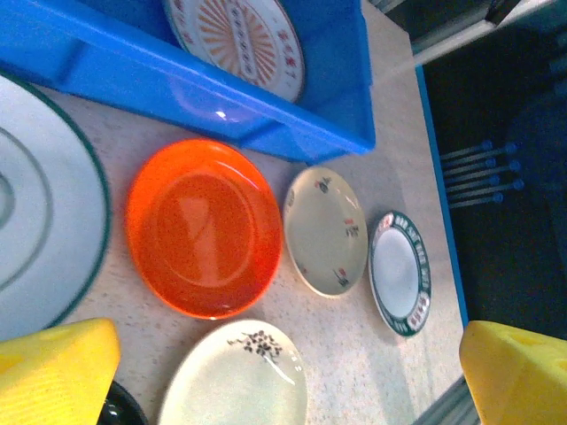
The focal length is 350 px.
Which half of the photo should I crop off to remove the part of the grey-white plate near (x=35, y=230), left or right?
left
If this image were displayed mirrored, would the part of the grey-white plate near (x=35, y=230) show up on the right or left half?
right
